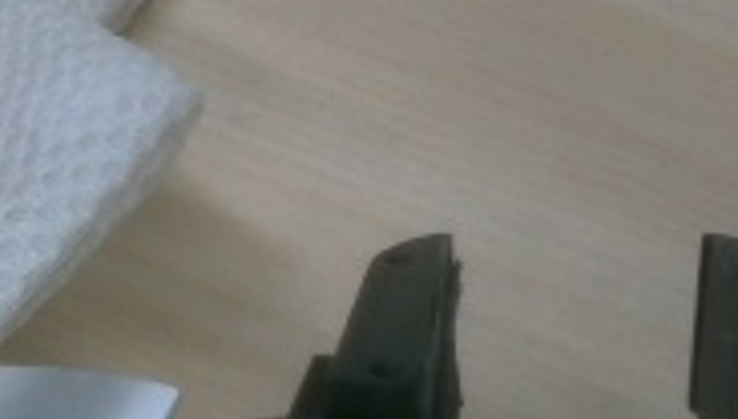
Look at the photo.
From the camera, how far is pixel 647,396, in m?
0.137 meters
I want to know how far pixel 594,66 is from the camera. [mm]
157 millimeters
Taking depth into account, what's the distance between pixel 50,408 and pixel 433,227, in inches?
2.5 inches
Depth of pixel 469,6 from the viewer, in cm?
16.3 centimeters
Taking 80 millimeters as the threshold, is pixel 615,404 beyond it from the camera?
yes
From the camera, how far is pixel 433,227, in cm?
15.0 centimeters
